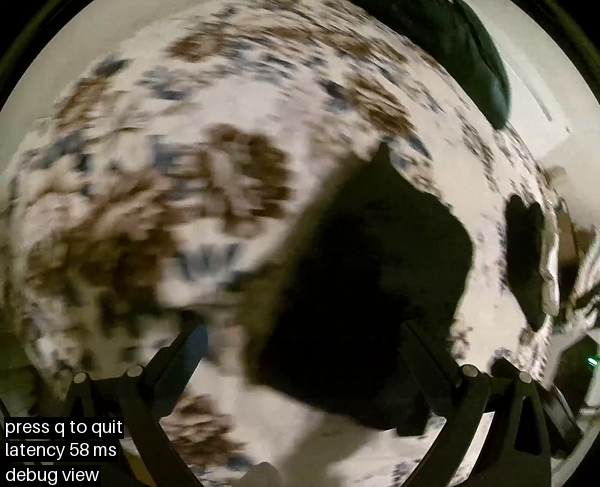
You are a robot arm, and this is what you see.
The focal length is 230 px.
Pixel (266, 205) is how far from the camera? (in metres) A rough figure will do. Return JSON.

{"answer_m": 0.23}

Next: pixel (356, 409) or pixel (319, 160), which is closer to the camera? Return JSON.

{"answer": "pixel (356, 409)"}

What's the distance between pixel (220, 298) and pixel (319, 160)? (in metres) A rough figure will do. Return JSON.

{"answer_m": 0.20}

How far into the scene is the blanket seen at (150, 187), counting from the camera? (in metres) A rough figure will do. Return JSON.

{"answer_m": 0.20}

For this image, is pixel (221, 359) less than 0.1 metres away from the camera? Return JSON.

{"answer": false}

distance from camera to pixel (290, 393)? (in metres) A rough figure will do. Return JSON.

{"answer_m": 0.20}

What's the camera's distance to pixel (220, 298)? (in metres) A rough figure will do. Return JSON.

{"answer_m": 0.20}

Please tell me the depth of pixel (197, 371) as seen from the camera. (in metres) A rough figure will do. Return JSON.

{"answer_m": 0.18}

